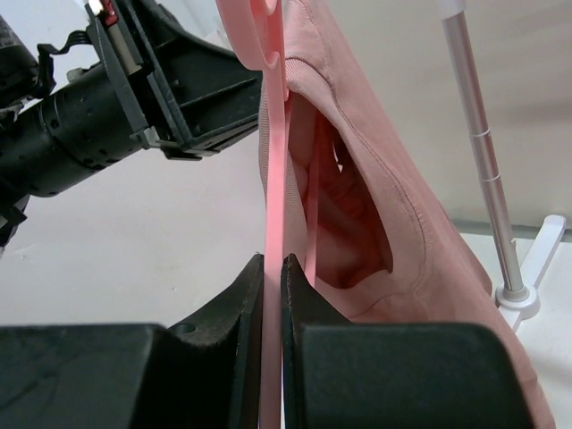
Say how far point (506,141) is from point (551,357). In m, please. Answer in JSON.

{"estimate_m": 0.337}

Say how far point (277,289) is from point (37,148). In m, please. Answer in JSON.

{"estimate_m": 0.199}

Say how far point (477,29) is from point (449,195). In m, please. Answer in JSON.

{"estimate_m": 0.328}

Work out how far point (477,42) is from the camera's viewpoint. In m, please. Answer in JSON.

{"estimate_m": 0.516}

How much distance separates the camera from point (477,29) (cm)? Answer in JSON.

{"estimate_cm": 50.5}

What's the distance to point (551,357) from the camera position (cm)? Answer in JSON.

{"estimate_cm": 47.1}

